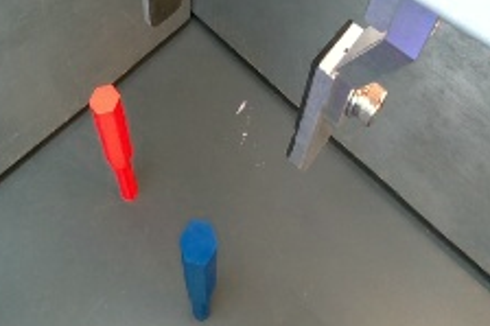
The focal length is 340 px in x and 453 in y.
<question>The red peg at <106, 106> length?
(a) 9.8 cm
(b) 15.8 cm</question>
<answer>a</answer>
<question>How wide is the red peg at <106, 106>, so I know how far to open the claw?</question>
<answer>2.0 cm</answer>
